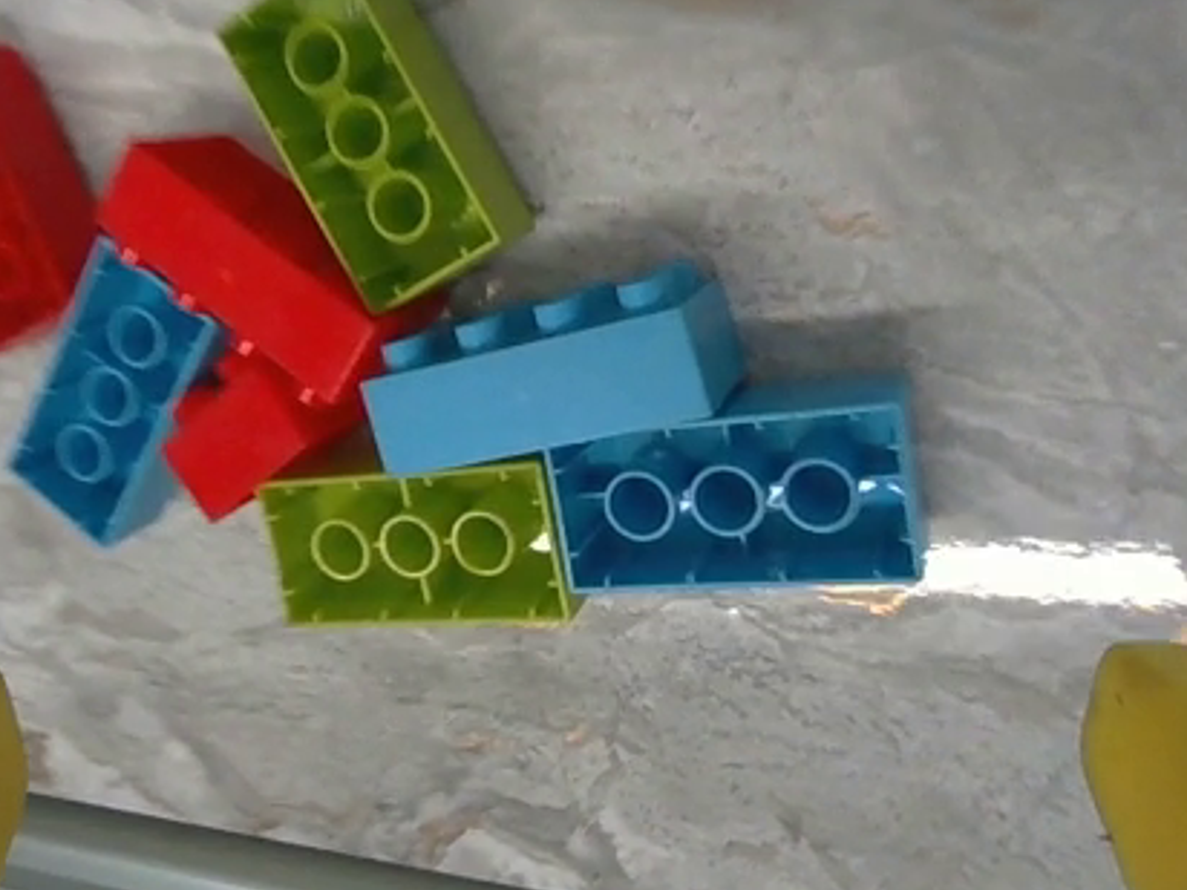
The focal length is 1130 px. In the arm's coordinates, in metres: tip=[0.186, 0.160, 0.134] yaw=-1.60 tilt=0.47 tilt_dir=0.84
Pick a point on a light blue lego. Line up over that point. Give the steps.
Light blue lego: pixel (635, 355)
Spot straight below the gripper: (778, 402)
Error right in the picture ≈ -0.021 m
Error up in the picture ≈ 0.009 m
Picture right, in the arm's axes = (cos(yaw), sin(yaw)) = (cos(-1.60), sin(-1.60)) = (-0.029, -1.000)
Picture up, in the arm's axes = (-sin(yaw), cos(yaw)) = (1.000, -0.029)
Move = error right × picture right + error up × picture up = -0.021 × (-0.029, -1.000) + 0.009 × (1.000, -0.029) = (0.010, 0.021) m
Target = tip + move = (0.186, 0.160) + (0.010, 0.021) = (0.196, 0.181) m
Distance to move = √(0.010² + 0.021²) = 0.023 m
Already lined up (within 0.02 m)? 0.023 ≥ 0.02, so no
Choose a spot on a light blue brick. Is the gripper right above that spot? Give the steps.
Light blue brick: pixel (128, 355)
Spot straight below the gripper: (778, 402)
Error right in the picture ≈ -0.135 m
Error up in the picture ≈ 0.002 m
Picture right, in the arm's axes = (cos(yaw), sin(yaw)) = (cos(-1.60), sin(-1.60)) = (-0.029, -1.000)
Picture up, in the arm's axes = (-sin(yaw), cos(yaw)) = (1.000, -0.029)
Move = error right × picture right + error up × picture up = -0.135 × (-0.029, -1.000) + 0.002 × (1.000, -0.029) = (0.006, 0.135) m
Target = tip + move = (0.186, 0.160) + (0.006, 0.135) = (0.192, 0.295) m
Distance to move = √(0.006² + 0.135²) = 0.135 m
Lined up (within 0.02 m)? 0.135 ≥ 0.02, so no
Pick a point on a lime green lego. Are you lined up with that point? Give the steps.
Lime green lego: pixel (393, 154)
Spot straight below the gripper: (778, 402)
Error right in the picture ≈ -0.074 m
Error up in the picture ≈ 0.043 m
Picture right, in the arm's axes = (cos(yaw), sin(yaw)) = (cos(-1.60), sin(-1.60)) = (-0.029, -1.000)
Picture up, in the arm's axes = (-sin(yaw), cos(yaw)) = (1.000, -0.029)
Move = error right × picture right + error up × picture up = -0.074 × (-0.029, -1.000) + 0.043 × (1.000, -0.029) = (0.045, 0.073) m
Target = tip + move = (0.186, 0.160) + (0.045, 0.073) = (0.231, 0.233) m
Distance to move = √(0.045² + 0.073²) = 0.086 m
Lined up (within 0.02 m)? 0.086 ≥ 0.02, so no
